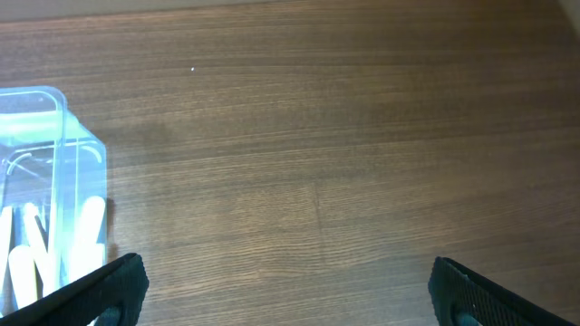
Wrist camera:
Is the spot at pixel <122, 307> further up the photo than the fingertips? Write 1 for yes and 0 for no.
0

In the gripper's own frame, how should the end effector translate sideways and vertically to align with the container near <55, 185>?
19.0 centimeters to the left, 4.5 centimeters down

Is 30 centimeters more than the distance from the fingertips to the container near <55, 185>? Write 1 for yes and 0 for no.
1

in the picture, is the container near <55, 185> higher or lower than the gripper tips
higher

